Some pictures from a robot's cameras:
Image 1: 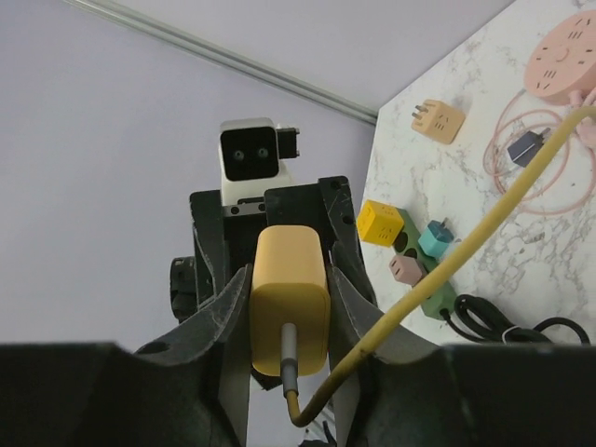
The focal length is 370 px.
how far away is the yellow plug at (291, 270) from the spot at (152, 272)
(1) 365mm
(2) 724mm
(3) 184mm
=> 2
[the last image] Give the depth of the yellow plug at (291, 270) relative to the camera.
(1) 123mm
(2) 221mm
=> 1
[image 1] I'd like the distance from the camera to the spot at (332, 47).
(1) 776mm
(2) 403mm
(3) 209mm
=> 1
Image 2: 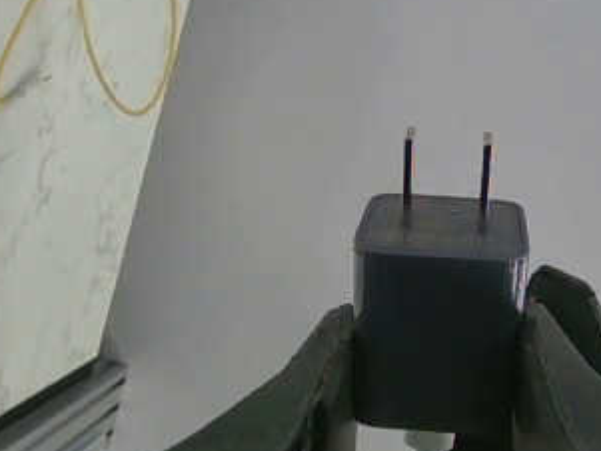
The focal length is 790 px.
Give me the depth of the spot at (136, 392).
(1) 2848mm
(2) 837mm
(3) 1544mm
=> 2
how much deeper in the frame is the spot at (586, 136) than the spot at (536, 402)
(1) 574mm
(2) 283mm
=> 1
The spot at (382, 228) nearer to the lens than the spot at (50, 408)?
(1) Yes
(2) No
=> 1
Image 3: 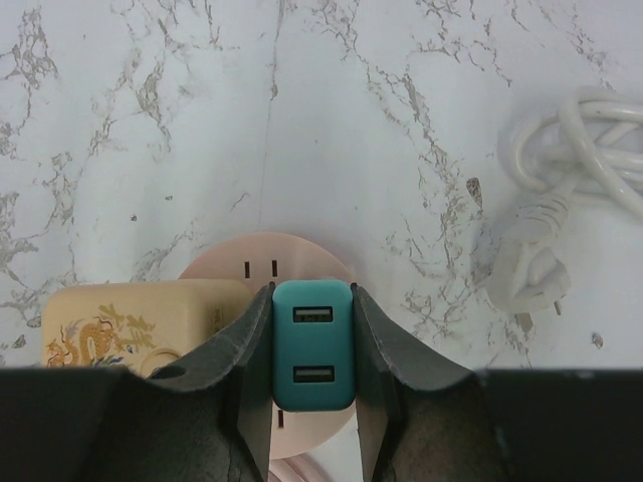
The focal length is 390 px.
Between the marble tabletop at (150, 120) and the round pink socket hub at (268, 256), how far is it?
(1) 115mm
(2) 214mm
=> 1
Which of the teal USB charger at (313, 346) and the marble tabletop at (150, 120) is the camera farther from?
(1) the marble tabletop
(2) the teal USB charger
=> 1
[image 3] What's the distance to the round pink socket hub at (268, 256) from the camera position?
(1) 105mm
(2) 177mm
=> 2
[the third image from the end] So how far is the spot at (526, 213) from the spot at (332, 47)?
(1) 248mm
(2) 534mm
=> 2
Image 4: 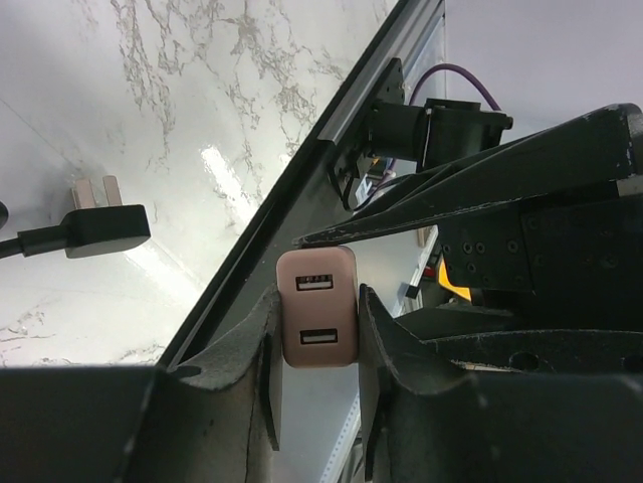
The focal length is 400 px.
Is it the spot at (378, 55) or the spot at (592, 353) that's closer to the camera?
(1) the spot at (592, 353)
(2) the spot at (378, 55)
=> 1
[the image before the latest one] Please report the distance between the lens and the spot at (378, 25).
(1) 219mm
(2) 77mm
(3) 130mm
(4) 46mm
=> 1
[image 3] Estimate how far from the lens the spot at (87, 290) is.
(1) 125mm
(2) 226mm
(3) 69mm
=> 1
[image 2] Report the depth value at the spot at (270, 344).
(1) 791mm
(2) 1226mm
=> 1
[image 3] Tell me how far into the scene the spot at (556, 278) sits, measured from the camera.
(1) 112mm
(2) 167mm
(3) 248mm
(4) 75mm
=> 2
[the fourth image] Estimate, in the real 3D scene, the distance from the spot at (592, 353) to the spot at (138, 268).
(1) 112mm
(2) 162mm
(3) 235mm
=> 3
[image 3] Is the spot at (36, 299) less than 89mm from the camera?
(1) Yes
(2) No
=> 2
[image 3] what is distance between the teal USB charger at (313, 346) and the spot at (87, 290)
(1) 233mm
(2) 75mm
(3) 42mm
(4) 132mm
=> 2
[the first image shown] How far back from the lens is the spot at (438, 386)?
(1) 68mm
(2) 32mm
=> 2
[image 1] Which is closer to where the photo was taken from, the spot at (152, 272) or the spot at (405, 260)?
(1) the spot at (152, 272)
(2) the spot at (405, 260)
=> 2
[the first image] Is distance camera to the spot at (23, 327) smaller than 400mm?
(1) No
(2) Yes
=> 1
